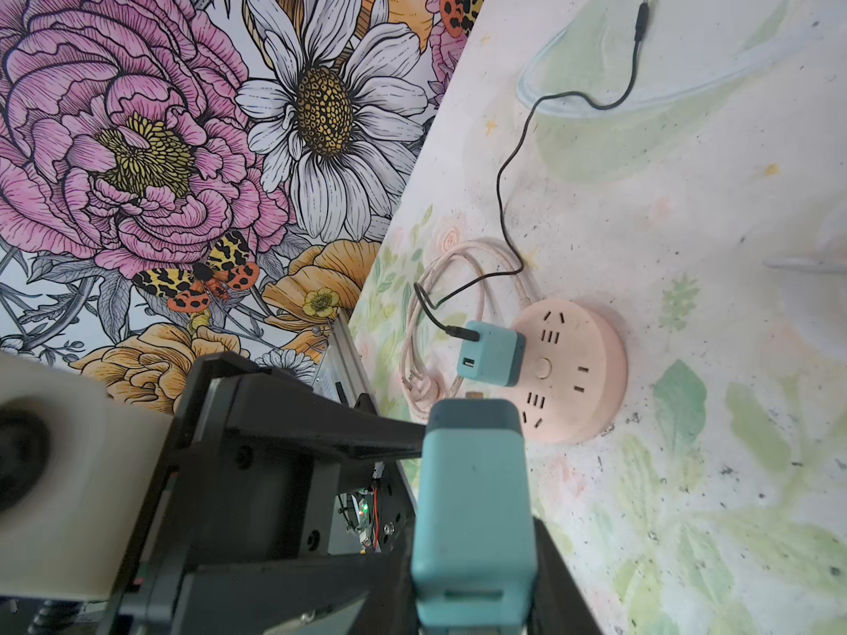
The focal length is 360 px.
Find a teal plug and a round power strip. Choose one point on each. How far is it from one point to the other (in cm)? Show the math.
Teal plug: pixel (492, 355), depth ≈ 25.8 cm
Round power strip: pixel (566, 395), depth ≈ 24.7 cm
Difference across the image ≈ 5.7 cm
Depth difference = 25.8 - 24.7 = 1.1 cm
Total distance = √(difference across the image² + depth difference²) = √(5.7² + 1.1²) = 5.8 cm
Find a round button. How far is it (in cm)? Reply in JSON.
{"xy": [542, 366], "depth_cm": 26.6}
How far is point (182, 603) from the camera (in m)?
0.102
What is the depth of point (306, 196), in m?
0.546
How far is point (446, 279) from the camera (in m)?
0.431
